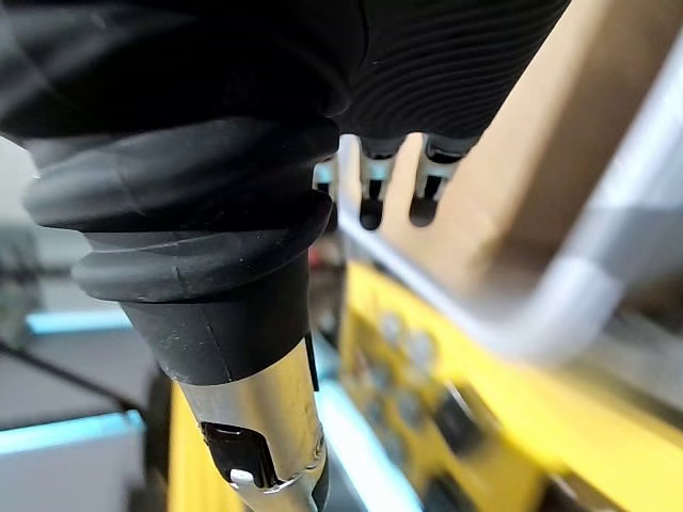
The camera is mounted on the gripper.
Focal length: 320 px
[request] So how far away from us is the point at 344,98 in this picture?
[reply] About 6.1 cm
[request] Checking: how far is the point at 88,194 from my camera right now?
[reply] About 5.1 cm
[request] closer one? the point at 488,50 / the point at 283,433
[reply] The point at 488,50
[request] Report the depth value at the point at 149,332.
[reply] About 6.9 cm
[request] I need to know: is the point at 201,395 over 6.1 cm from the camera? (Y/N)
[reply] Y
